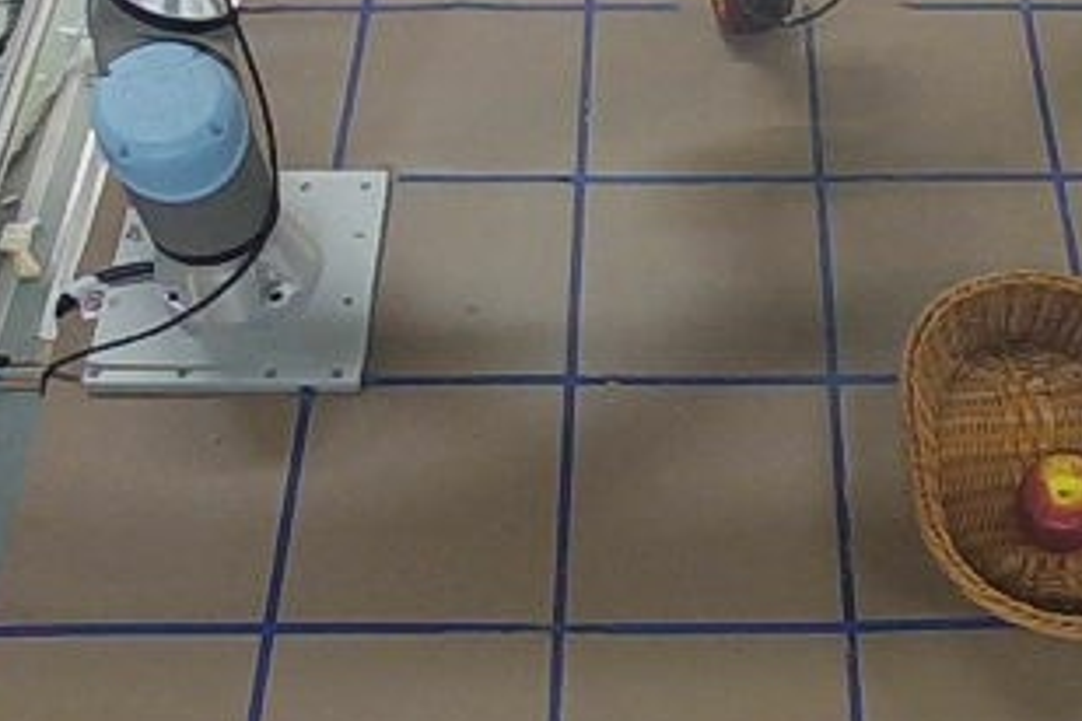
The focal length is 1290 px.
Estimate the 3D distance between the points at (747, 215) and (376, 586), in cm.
50.4
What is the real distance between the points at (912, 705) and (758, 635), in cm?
13.5
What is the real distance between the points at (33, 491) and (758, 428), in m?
0.636
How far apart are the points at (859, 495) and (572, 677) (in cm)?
29.2
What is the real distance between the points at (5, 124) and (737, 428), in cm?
173.1
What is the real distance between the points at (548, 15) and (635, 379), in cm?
48.1
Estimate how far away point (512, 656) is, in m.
1.051
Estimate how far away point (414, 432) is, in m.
1.154
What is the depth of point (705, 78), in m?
1.367
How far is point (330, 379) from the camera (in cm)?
117.9
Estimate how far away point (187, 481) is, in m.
1.131
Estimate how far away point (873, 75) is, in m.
1.369
